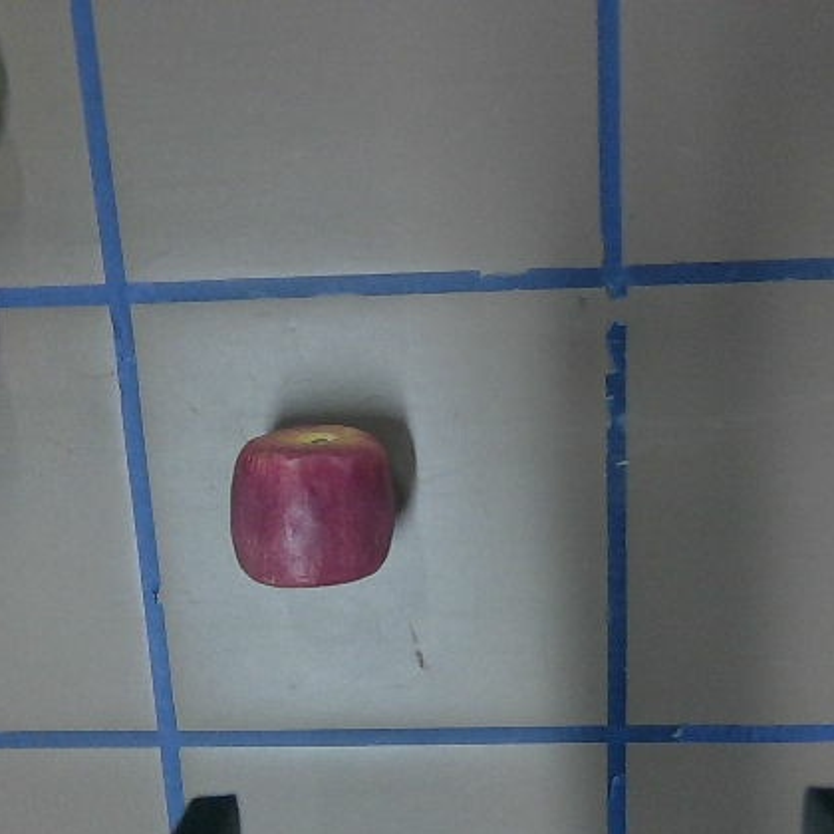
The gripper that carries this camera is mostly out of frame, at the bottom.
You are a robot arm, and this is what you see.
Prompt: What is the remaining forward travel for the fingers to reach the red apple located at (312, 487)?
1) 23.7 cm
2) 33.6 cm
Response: 1) 23.7 cm

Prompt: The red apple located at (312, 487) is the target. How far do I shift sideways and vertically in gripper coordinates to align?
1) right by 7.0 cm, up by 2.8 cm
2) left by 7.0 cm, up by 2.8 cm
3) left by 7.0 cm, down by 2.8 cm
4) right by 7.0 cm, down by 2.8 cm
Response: 2) left by 7.0 cm, up by 2.8 cm

